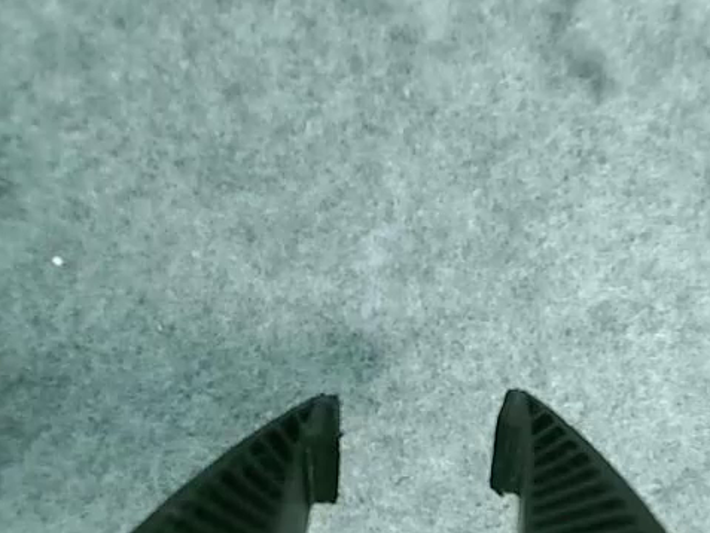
[request] What depth would a depth sensor at the camera report for point (383, 139)? I need it in mm.
[reply] 143
[request] the depth at point (145, 364)? I need it in mm.
[reply] 145
[request] Looking at this photo, what's the depth of point (612, 374)? I need it in mm.
[reply] 153
[request] Could you estimate how far point (383, 416) is from the camera? I need it in mm.
[reply] 150
[request] What's the range from the camera to point (174, 405)? I need it in mm.
[reply] 146
[request] please estimate depth for point (234, 316)
I need it in mm.
[reply] 145
